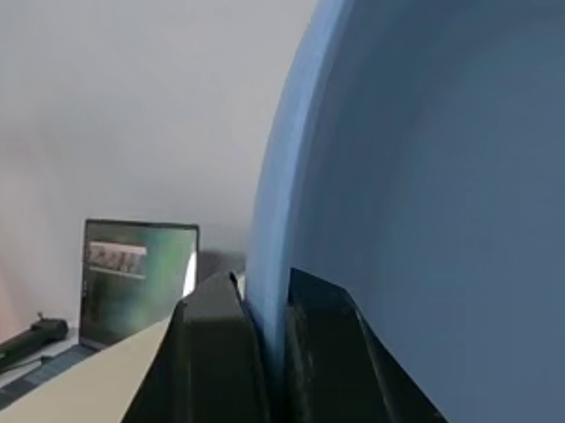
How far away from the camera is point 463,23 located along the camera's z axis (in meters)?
0.135

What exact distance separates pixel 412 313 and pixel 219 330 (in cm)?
6.3

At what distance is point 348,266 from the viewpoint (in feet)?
0.390

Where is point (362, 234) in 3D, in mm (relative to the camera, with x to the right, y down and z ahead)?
(12, 4, 122)

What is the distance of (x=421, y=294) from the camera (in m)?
0.132

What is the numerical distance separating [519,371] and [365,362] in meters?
0.084

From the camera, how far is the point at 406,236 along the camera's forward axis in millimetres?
130

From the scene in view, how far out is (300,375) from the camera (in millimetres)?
72

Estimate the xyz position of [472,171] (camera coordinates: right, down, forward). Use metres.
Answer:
(0.034, -0.007, 0.139)

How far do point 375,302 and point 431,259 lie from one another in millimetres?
16

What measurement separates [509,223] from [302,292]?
0.247 feet

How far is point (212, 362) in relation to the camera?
0.071 metres

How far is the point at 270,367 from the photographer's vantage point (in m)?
0.078

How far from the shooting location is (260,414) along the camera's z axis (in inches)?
2.65

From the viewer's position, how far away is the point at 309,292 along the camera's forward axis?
81 mm

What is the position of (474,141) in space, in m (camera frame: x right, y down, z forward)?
(0.034, -0.013, 0.139)
